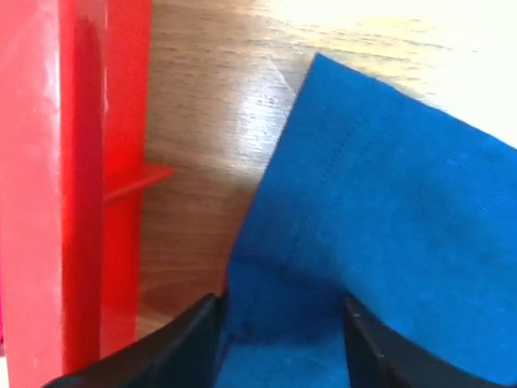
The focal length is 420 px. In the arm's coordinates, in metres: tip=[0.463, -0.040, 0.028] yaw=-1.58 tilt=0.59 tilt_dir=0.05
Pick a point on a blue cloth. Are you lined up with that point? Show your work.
Blue cloth: pixel (501, 262)
Going straight down, the gripper lands at: (279, 299)
Offset right in the image ~ 0.078 m
Offset up in the image ~ 0.015 m
Image right, in the arm's axes = (cos(yaw), sin(yaw)) = (cos(-1.58), sin(-1.58)) = (-0.009, -1.000)
Image up, in the arm's axes = (-sin(yaw), cos(yaw)) = (1.000, -0.009)
Move = offset right * image right + offset up * image up = 0.078 * (-0.009, -1.000) + 0.015 * (1.000, -0.009) = (0.014, -0.078) m
Goal = tip + move = (0.463, -0.040) + (0.014, -0.078) = (0.477, -0.118) m
Length of the move = sqrt(0.014**2 + (-0.078)**2) = 0.079 m
Lined up (within 0.02 m)? 0.079 >= 0.02, so no
